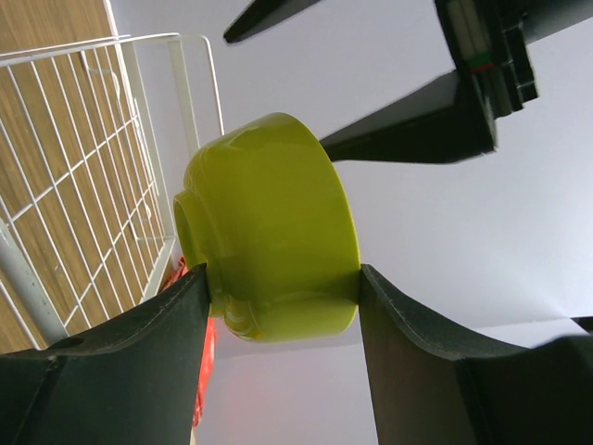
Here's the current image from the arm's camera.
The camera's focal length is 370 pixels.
Depth ordering question: the spot at pixel <387, 140> in front of the spot at pixel <491, 61> relative to the camera?

no

How much is the distance from the spot at pixel <68, 112> to the spot at pixel <422, 254>? Use cm. A rough figure will do. Tell me briefly.

From the spot at pixel <68, 112> to the spot at pixel <422, 254> it is 68 cm.

How far from the camera would you say the spot at pixel <68, 112> is? Use cm. A rough figure will do. Tell me briefly.

Along the camera's viewing axis, the spot at pixel <68, 112> is 36 cm out.

Is it the case that the spot at pixel <241, 220> is closer to the camera than the spot at pixel <185, 290>?

no

